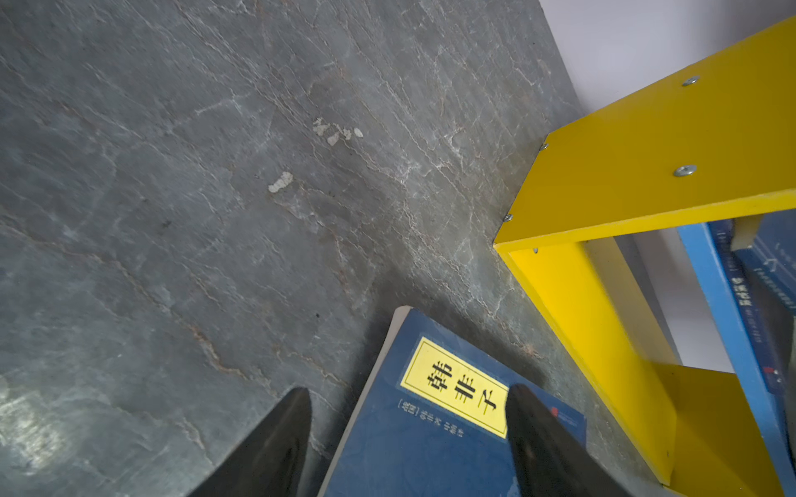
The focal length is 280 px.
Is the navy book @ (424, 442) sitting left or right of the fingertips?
right
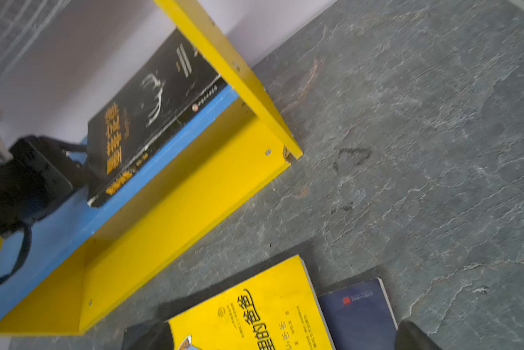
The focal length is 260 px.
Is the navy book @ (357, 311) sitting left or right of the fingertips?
right
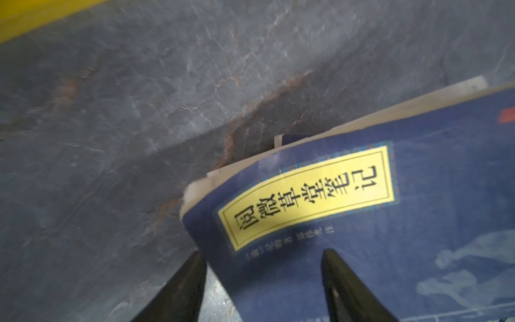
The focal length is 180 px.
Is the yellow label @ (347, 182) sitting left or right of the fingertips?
right
